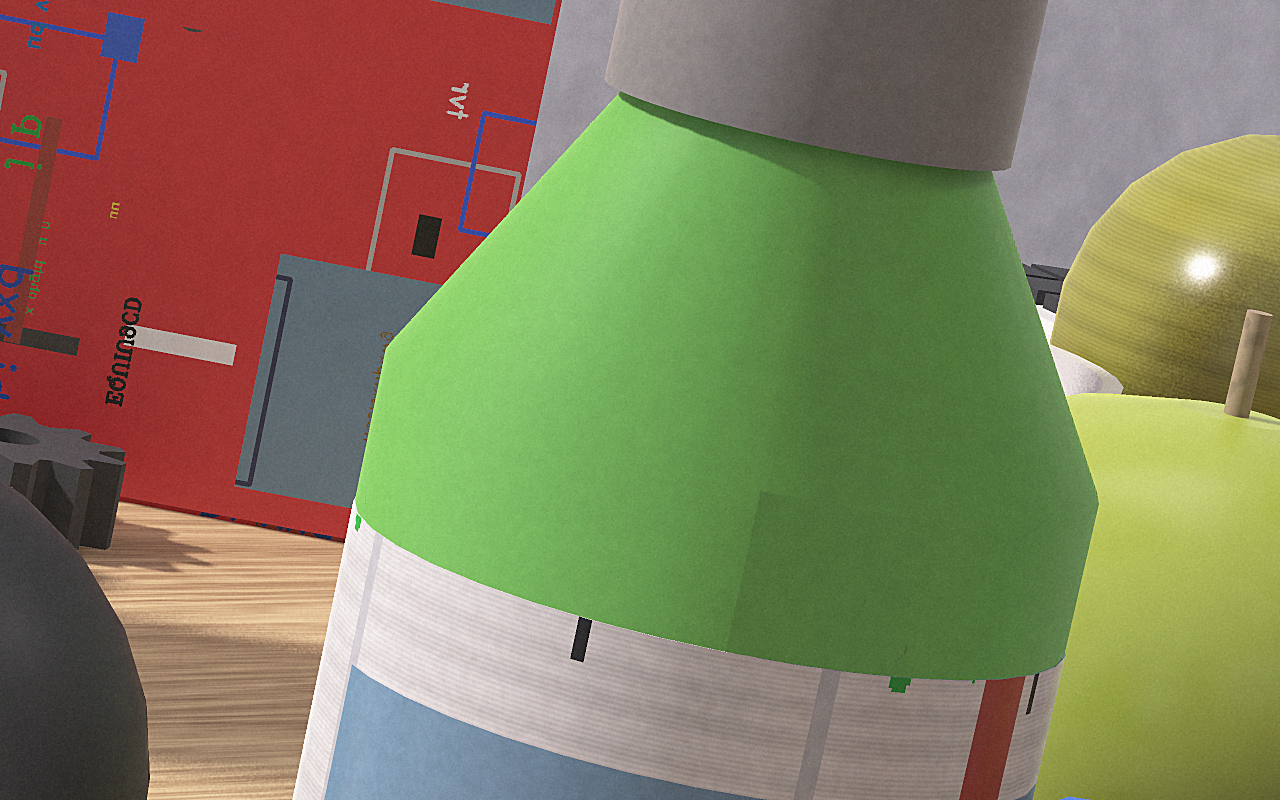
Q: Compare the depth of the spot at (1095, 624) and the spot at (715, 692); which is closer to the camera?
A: the spot at (715, 692)
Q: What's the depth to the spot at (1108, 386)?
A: 0.750 m
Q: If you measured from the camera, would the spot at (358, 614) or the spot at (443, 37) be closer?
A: the spot at (358, 614)
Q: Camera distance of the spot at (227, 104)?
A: 0.676 m
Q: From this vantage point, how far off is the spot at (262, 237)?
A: 0.680 m
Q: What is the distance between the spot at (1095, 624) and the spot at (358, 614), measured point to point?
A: 0.115 m
